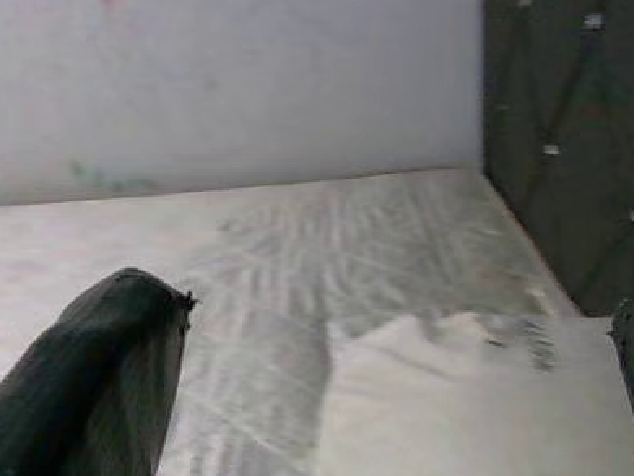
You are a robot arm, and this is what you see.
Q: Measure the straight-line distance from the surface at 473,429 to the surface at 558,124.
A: approx. 53.4cm
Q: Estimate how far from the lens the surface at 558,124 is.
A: approx. 84.9cm
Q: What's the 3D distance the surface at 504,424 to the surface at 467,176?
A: approx. 86.2cm
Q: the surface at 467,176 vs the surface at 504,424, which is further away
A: the surface at 467,176
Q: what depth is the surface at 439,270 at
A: approx. 95.9cm
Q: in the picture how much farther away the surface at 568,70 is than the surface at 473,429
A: approx. 36.3cm
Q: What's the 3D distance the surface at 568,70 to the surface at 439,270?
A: approx. 32.0cm
